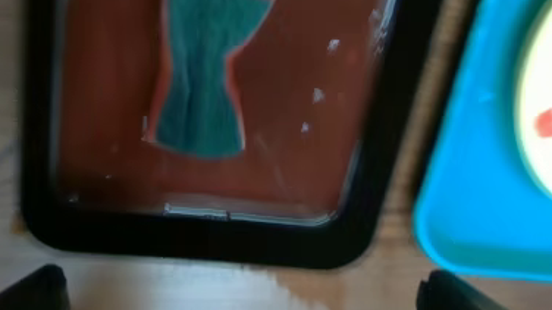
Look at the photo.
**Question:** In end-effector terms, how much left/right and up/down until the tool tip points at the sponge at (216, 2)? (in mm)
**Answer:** Roughly 13 mm left and 24 mm up.

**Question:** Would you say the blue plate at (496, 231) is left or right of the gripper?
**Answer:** Right for the blue plate at (496, 231).

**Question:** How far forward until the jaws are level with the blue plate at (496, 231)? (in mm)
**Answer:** 185 mm ahead.

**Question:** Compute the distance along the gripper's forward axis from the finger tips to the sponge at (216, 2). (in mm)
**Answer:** Around 155 mm forward.

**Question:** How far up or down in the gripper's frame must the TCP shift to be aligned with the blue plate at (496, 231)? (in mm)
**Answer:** Go 134 mm down.

